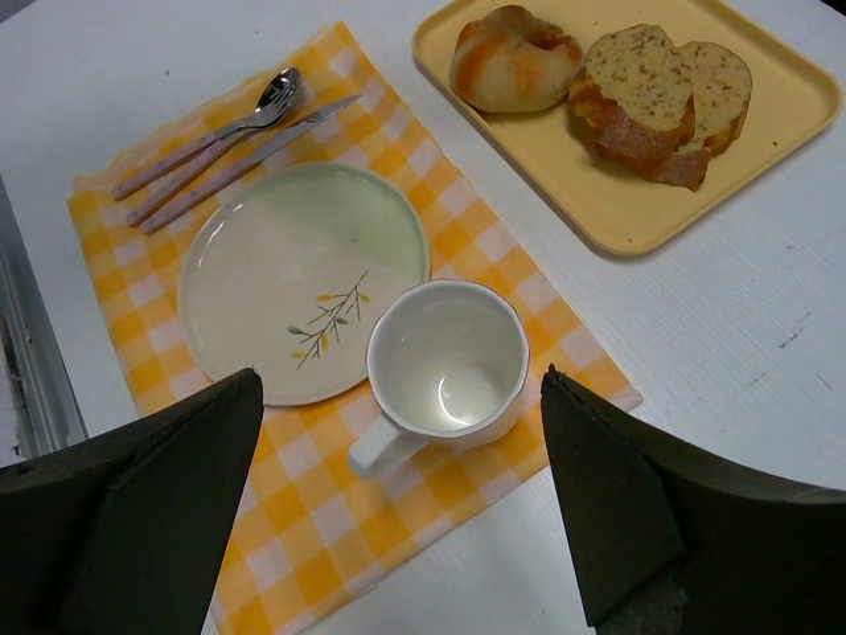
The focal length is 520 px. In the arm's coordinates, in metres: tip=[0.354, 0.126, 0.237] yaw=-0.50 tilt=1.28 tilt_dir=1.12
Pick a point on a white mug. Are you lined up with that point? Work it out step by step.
White mug: pixel (447, 347)
Spot straight below the gripper: (450, 446)
Gap right in the image ≈ -0.006 m
Gap up in the image ≈ 0.070 m
Image right, in the arm's axes = (cos(yaw), sin(yaw)) = (cos(-0.50), sin(-0.50)) = (0.878, -0.479)
Image up, in the arm's axes = (-sin(yaw), cos(yaw)) = (0.479, 0.878)
Move = gap right · image right + gap up · image up = -0.006 · (0.878, -0.479) + 0.070 · (0.479, 0.878) = (0.028, 0.064) m
Target = tip + move = (0.354, 0.126) + (0.028, 0.064) = (0.382, 0.190) m
Length of the move = √(0.028² + 0.064²) = 0.070 m
Lined up (within 0.02 m)? 0.070 ≥ 0.02, so no
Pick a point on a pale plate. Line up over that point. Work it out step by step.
Pale plate: pixel (295, 267)
Spot straight below the gripper: (450, 446)
Gap right in the image ≈ -0.135 m
Gap up in the image ≈ 0.161 m
Image right, in the arm's axes = (cos(yaw), sin(yaw)) = (cos(-0.50), sin(-0.50)) = (0.878, -0.479)
Image up, in the arm's axes = (-sin(yaw), cos(yaw)) = (0.479, 0.878)
Move = gap right · image right + gap up · image up = -0.135 · (0.878, -0.479) + 0.161 · (0.479, 0.878) = (-0.041, 0.206) m
Target = tip + move = (0.354, 0.126) + (-0.041, 0.206) = (0.313, 0.332) m
Length of the move = √((-0.041)² + 0.206²) = 0.210 m
Lined up already (within 0.02 m)? 0.210 ≥ 0.02, so no
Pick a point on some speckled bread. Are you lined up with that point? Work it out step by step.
Speckled bread: pixel (632, 89)
Spot straight below the gripper: (450, 446)
Gap right in the image ≈ 0.131 m
Gap up in the image ≈ 0.256 m
Image right, in the arm's axes = (cos(yaw), sin(yaw)) = (cos(-0.50), sin(-0.50)) = (0.878, -0.479)
Image up, in the arm's axes = (-sin(yaw), cos(yaw)) = (0.479, 0.878)
Move = gap right · image right + gap up · image up = 0.131 · (0.878, -0.479) + 0.256 · (0.479, 0.878) = (0.238, 0.162) m
Target = tip + move = (0.354, 0.126) + (0.238, 0.162) = (0.592, 0.288) m
Length of the move = √(0.238² + 0.162²) = 0.288 m
Lined up (within 0.02 m)? 0.288 ≥ 0.02, so no
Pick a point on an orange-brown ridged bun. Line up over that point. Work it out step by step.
Orange-brown ridged bun: pixel (516, 60)
Spot straight below the gripper: (450, 446)
Gap right in the image ≈ 0.052 m
Gap up in the image ≈ 0.304 m
Image right, in the arm's axes = (cos(yaw), sin(yaw)) = (cos(-0.50), sin(-0.50)) = (0.878, -0.479)
Image up, in the arm's axes = (-sin(yaw), cos(yaw)) = (0.479, 0.878)
Move = gap right · image right + gap up · image up = 0.052 · (0.878, -0.479) + 0.304 · (0.479, 0.878) = (0.191, 0.242) m
Target = tip + move = (0.354, 0.126) + (0.191, 0.242) = (0.545, 0.368) m
Length of the move = √(0.191² + 0.242²) = 0.308 m
Lined up already (within 0.02 m)? 0.308 ≥ 0.02, so no
